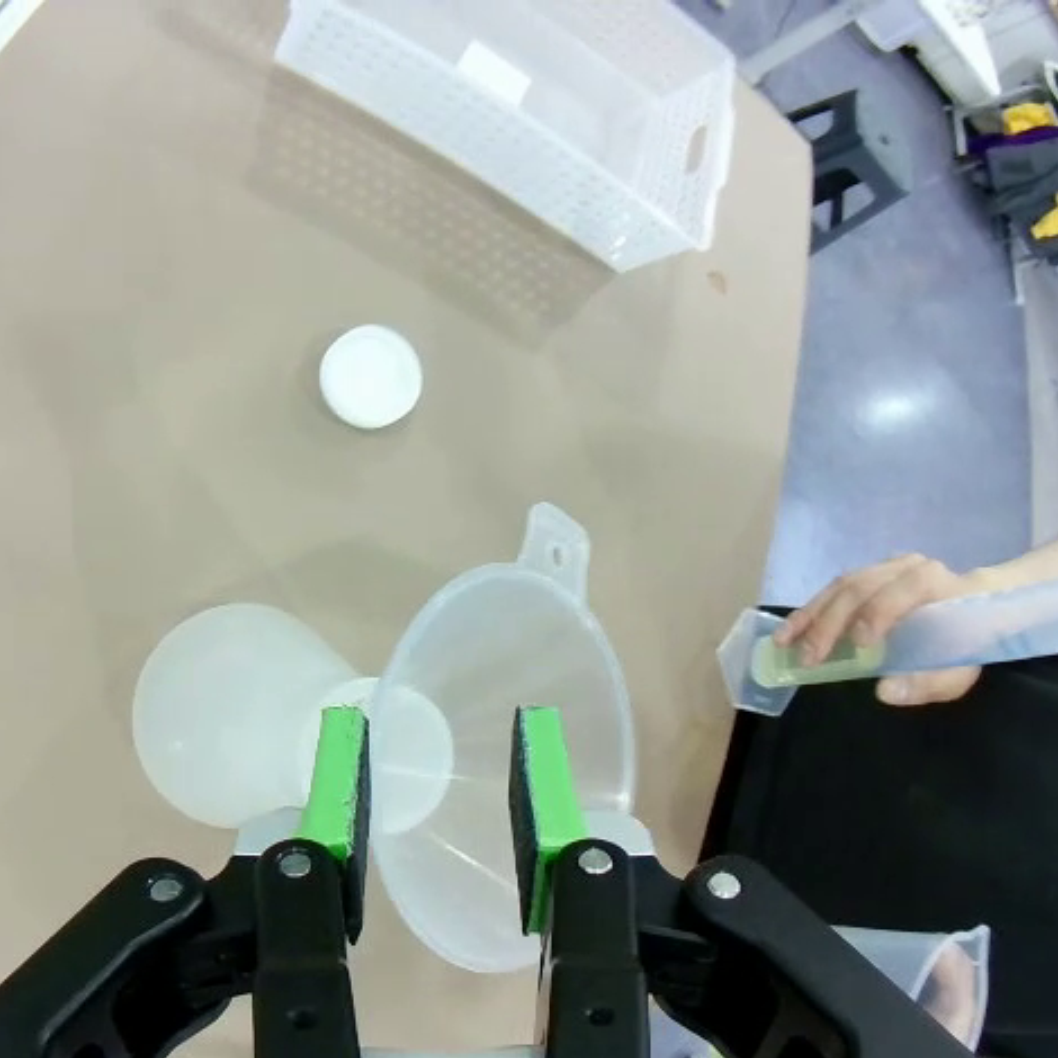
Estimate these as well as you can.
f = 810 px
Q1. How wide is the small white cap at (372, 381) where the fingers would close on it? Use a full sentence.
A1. The real width of the small white cap at (372, 381) is roughly 5.3 centimeters.

